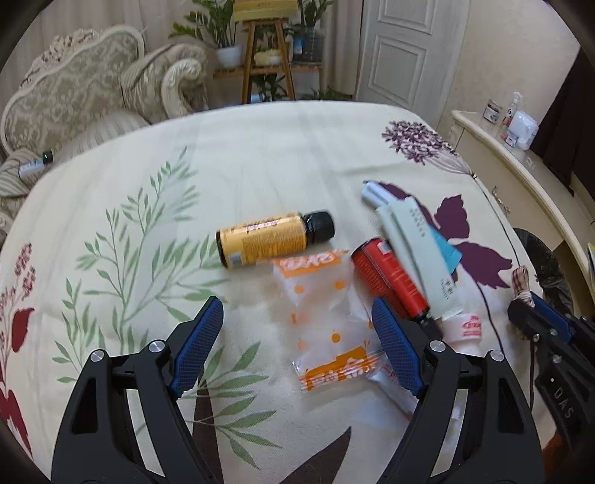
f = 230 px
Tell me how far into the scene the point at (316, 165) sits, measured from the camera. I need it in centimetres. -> 19.9 centimetres
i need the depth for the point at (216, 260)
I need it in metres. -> 0.142 metres
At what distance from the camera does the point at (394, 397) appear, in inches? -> 3.7 inches
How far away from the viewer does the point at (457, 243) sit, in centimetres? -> 15.2 centimetres
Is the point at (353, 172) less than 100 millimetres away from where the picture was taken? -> no
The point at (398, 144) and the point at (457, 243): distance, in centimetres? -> 13.5 centimetres
